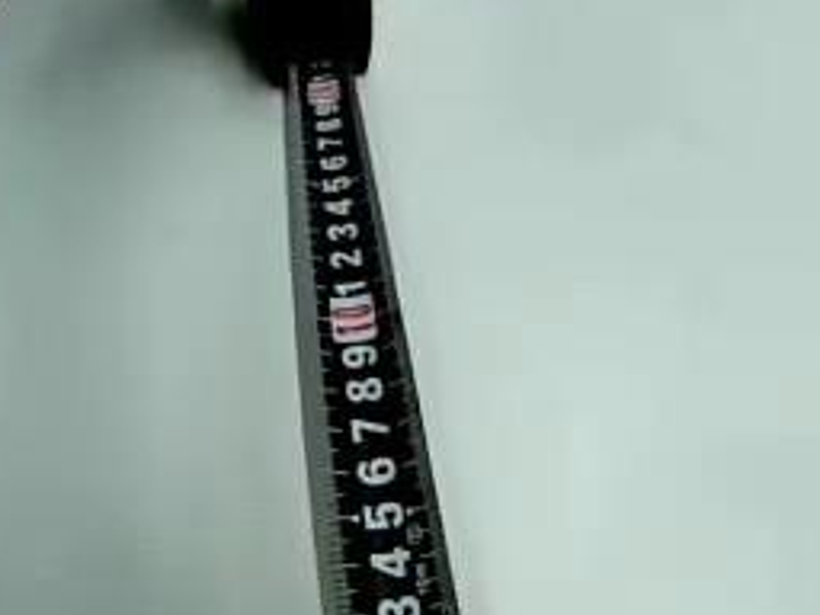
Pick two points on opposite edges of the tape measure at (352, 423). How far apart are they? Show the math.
Real size ≈ 2.5 cm
Opposite edges: (306, 433), (416, 411)
Size in the image = √((416 - 306)² + (433 - 411)²) = 112 px
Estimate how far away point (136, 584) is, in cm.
13.8
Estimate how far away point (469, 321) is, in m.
0.174
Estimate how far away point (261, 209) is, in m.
0.196
